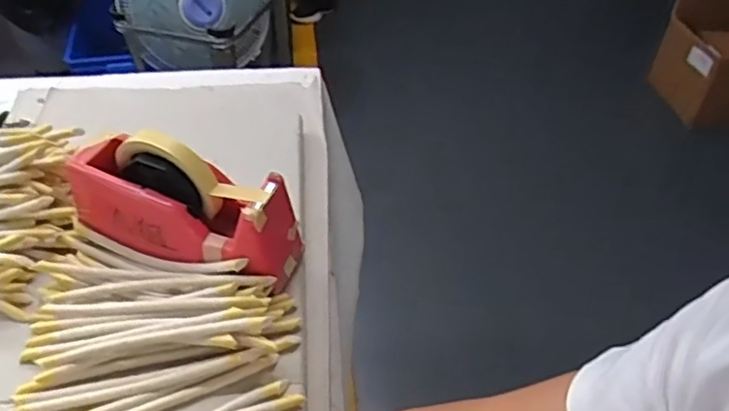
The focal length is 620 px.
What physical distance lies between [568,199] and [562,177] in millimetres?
96

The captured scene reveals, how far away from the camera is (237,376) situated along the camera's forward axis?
1.604ft

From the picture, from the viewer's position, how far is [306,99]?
2.640 feet

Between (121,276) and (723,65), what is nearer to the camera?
(121,276)

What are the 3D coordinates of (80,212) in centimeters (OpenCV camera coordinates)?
(-25.9, 0.7, 56.7)

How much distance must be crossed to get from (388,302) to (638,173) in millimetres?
926

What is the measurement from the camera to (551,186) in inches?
77.71

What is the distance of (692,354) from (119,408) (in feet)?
1.278

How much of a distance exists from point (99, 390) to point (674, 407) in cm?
39.4

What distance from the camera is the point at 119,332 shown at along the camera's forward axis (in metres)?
0.491

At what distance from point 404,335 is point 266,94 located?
53.41 inches

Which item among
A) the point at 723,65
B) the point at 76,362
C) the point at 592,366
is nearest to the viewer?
the point at 592,366

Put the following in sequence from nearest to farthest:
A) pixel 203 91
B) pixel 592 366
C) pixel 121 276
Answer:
pixel 592 366 → pixel 121 276 → pixel 203 91

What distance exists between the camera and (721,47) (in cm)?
188.9

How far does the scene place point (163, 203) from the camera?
52.2cm

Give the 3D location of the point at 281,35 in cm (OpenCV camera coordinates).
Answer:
(-26.4, -54.3, 198.0)

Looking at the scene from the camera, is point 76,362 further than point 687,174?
No

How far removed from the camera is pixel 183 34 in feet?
5.195

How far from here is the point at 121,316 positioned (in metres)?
0.500

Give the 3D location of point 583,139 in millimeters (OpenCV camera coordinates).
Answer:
(675, -205, 1917)

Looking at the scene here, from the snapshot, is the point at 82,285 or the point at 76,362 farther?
the point at 82,285

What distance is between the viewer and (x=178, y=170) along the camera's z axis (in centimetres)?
52.4

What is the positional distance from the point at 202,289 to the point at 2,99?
1.766 feet
